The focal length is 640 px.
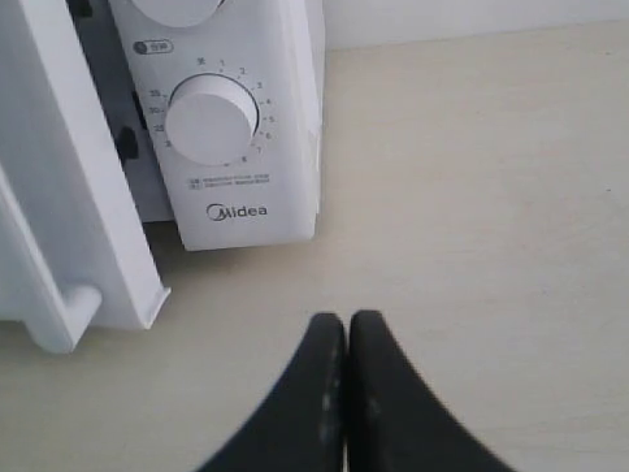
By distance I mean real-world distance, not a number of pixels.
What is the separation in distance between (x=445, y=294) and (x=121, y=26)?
0.735 feet

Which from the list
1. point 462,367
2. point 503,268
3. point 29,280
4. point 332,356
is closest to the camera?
point 332,356

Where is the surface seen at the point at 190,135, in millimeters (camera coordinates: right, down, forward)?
(-64, -52, 330)

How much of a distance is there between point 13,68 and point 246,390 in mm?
187

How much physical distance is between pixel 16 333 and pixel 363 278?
205 millimetres

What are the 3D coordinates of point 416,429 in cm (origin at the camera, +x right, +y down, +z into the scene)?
(1.2, 2.3, 8.0)

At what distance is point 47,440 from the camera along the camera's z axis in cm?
33.1

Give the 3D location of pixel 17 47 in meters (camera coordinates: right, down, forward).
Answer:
(-0.107, -0.068, 0.235)

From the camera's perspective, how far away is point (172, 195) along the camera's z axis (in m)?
0.370

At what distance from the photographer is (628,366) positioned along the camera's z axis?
317mm

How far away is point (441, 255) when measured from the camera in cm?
39.7

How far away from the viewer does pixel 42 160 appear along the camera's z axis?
0.267m

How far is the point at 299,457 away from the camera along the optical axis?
7.4 cm

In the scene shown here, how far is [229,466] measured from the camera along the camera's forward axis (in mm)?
72

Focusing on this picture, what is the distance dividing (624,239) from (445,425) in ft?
1.158

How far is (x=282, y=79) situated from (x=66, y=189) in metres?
0.117

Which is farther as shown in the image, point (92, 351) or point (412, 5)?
point (412, 5)

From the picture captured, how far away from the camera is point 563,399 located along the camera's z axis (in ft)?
1.010

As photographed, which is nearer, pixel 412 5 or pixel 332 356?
pixel 332 356

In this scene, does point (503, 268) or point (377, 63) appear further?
point (377, 63)

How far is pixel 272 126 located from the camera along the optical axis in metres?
0.339

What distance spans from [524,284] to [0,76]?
0.284m

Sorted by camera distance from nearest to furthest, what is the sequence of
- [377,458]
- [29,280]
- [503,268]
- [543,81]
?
[377,458]
[29,280]
[503,268]
[543,81]
